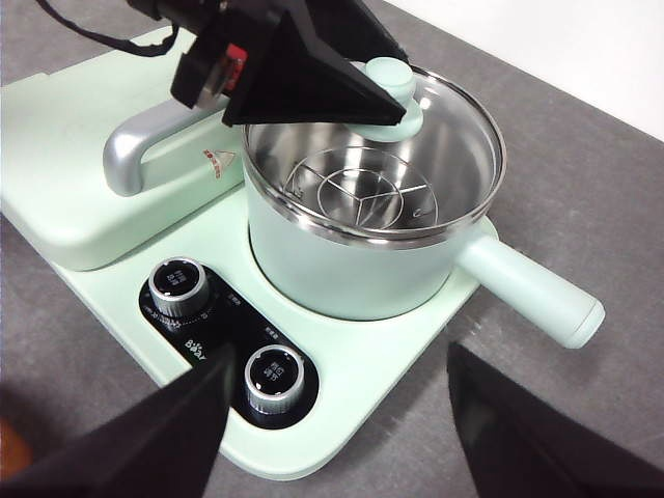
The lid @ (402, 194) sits 22.8 cm from the gripper's fingertips.
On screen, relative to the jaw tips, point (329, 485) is lower.
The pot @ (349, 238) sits 12.0 cm from the gripper's fingertips.
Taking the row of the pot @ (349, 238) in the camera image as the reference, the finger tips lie below it.
